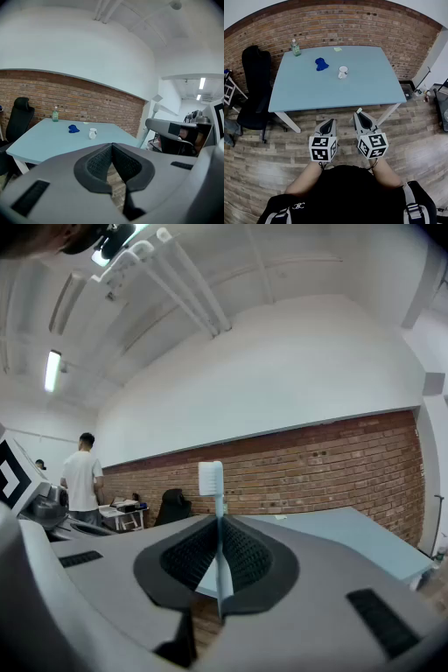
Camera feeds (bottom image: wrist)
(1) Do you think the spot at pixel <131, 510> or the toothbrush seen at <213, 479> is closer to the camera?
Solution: I'd say the toothbrush seen at <213, 479>.
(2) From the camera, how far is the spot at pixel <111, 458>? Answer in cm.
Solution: Roughly 215.6 centimeters.
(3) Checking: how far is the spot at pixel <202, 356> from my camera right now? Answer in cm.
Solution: That's 144.7 centimeters.
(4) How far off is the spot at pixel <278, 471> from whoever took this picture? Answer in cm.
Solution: I'd say 106.2 centimeters.
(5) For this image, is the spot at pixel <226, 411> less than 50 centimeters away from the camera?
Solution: no
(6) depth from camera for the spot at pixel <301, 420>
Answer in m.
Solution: Depth: 0.915 meters.
